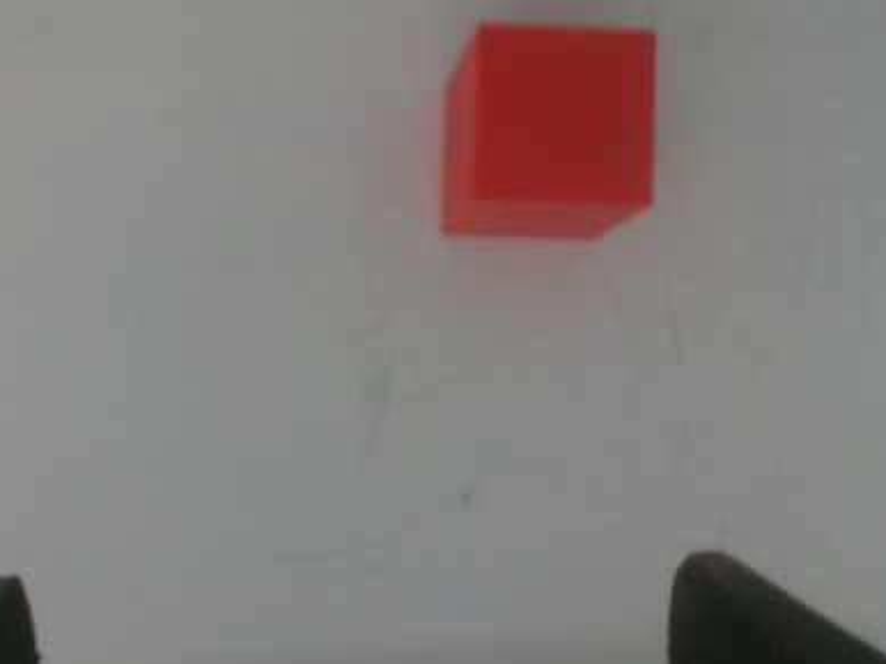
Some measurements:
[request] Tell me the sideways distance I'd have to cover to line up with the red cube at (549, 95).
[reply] 2.1 in to the right
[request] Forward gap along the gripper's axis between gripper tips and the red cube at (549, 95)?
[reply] 7.2 in
